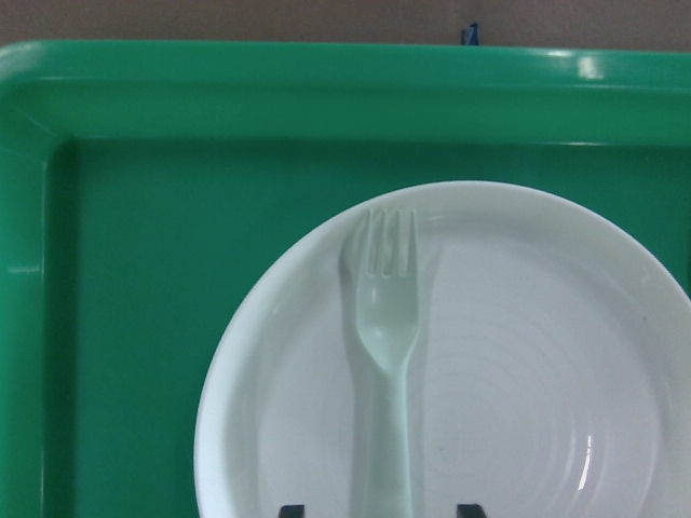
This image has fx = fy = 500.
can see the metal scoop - No.
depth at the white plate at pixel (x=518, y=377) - 0.185 meters.
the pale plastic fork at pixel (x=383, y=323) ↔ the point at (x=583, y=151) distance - 0.103 meters.
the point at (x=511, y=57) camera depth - 0.160 meters.
